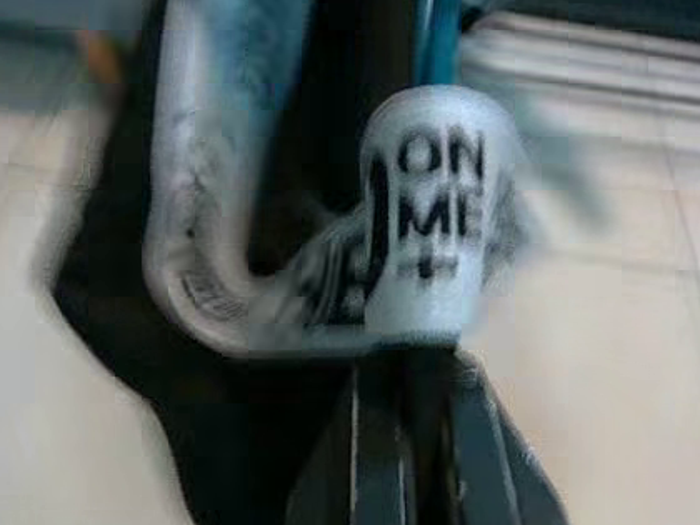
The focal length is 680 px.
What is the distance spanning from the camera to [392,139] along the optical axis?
0.308 ft

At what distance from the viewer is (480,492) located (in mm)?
70

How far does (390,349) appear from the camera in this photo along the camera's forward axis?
0.09 meters

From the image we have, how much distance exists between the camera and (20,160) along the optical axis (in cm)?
101.8

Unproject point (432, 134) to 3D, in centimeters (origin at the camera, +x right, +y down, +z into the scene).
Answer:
(1.1, -1.8, 9.2)

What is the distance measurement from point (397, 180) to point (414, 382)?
0.03m

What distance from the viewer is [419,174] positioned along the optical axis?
91 mm

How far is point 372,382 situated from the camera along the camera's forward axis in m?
0.09

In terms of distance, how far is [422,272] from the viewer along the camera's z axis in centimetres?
8.9

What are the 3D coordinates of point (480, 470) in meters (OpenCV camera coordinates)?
(0.014, 0.022, 0.072)

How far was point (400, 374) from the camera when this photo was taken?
85mm

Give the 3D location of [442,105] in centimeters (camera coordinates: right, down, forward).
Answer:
(1.3, -2.2, 9.3)

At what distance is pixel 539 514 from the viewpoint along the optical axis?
0.07 meters
